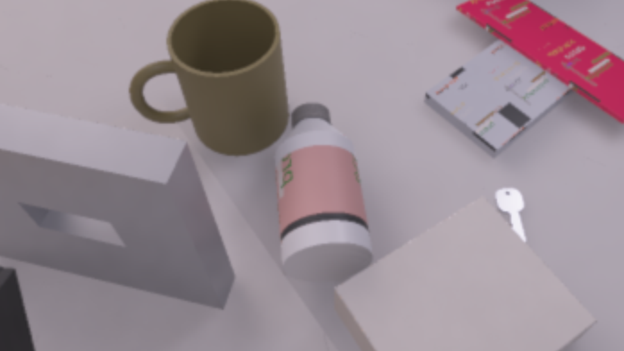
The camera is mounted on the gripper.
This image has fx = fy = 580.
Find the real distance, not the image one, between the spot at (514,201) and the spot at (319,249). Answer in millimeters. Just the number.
163
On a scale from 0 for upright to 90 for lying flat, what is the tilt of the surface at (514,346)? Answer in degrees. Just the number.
90
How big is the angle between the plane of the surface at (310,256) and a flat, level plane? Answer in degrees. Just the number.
89
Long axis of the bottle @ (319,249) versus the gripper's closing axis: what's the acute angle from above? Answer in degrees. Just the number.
82
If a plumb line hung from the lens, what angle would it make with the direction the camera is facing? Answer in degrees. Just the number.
32
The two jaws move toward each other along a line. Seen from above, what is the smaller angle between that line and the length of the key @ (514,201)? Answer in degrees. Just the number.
86
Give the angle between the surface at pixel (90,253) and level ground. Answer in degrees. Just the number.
90
